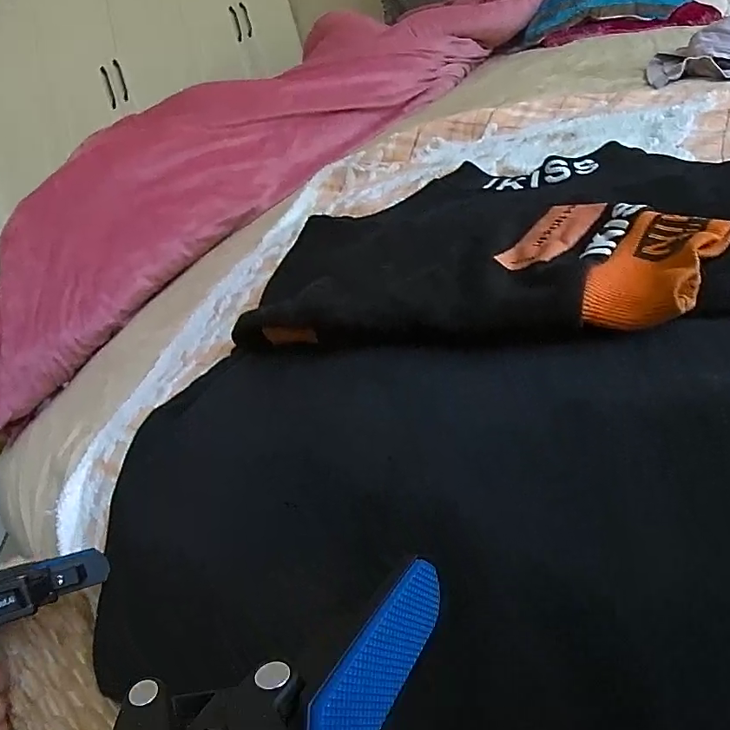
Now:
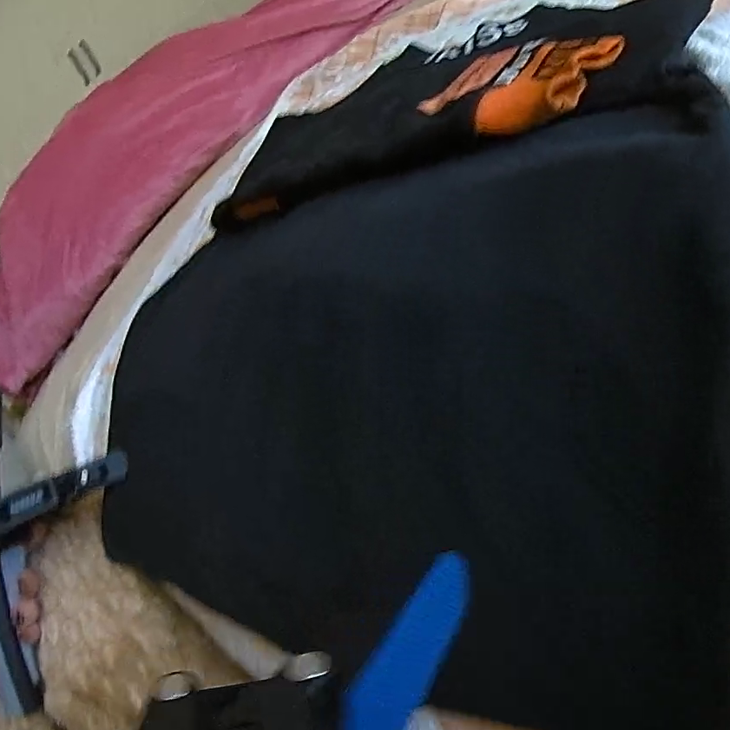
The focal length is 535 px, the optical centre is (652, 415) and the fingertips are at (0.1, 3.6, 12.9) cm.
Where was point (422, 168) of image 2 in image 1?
[509, 350]
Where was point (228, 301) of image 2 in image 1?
[266, 469]
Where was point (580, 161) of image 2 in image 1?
out of view
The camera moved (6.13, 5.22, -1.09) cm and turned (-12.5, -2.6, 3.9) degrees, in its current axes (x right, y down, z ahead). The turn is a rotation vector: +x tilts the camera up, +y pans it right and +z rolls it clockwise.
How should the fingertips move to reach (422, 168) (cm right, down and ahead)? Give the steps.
In image 1: (509, 350)
Lens distortion: too large to triangulate
Estimated depth ≈ 23.2 cm
Right of the camera ≈ -11.7 cm
Down from the camera ≈ -12.5 cm
Offset = (right, down, depth) - fingertips = (-11.7, -12.5, 23.2) - (0.1, 3.6, 12.9) = (-11.8, -16.1, 10.3) cm
Would closing now pinch that exact spot? no
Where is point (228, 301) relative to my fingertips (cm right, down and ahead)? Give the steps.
In image 1: (266, 469)
Lens distortion: too large to triangulate
Estimated depth ≈ 21.4 cm
Right of the camera ≈ -22.7 cm
Down from the camera ≈ -6.1 cm
Offset = (right, down, depth) - fingertips = (-22.7, -6.1, 21.4) - (0.1, 3.6, 12.9) = (-22.8, -9.7, 8.5) cm
Would closing now pinch that exact spot? no
